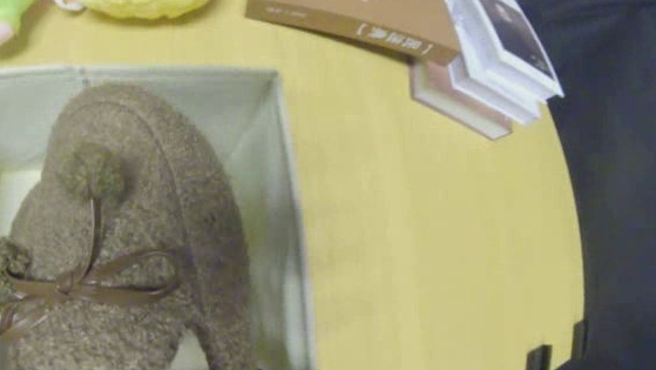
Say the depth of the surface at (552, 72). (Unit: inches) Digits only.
20.9
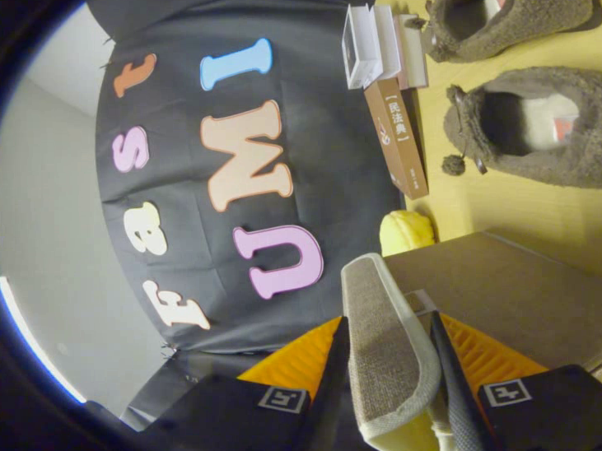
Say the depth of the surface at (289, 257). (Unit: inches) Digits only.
40.4
